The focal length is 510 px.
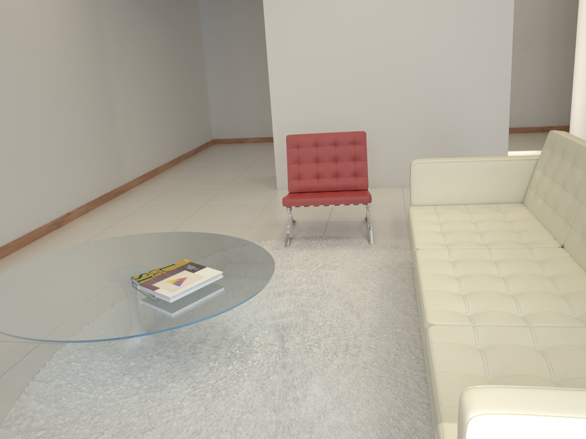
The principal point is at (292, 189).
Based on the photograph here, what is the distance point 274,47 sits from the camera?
542 centimetres

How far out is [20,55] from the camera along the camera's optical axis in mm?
4494

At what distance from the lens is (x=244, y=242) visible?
306 centimetres

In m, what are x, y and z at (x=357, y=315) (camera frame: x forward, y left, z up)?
(2.89, -0.37, -0.72)

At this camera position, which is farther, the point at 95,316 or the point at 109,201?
the point at 109,201

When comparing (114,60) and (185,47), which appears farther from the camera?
(185,47)

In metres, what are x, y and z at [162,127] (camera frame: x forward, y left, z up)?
(7.32, 1.88, 0.90)

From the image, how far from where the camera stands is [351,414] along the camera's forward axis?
2.10m

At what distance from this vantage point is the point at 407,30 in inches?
203

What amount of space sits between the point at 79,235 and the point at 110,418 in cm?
282

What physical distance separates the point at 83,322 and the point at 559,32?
8305mm

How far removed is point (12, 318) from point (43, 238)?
2.61 metres

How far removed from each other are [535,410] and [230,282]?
5.56 feet

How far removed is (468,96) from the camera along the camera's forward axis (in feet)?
17.1

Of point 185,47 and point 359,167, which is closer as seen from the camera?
point 359,167

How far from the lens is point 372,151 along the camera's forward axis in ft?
18.1

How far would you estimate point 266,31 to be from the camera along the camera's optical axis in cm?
540

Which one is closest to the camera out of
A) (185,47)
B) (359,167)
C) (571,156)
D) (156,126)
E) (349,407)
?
(349,407)

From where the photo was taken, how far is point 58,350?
2734 mm

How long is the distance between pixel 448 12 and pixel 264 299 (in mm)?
3533

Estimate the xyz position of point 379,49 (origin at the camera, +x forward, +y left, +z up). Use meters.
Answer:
(5.25, -0.89, 1.45)

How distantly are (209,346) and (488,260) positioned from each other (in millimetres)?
1497

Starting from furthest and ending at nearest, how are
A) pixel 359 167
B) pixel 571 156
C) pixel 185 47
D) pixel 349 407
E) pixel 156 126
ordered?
pixel 185 47, pixel 156 126, pixel 359 167, pixel 571 156, pixel 349 407
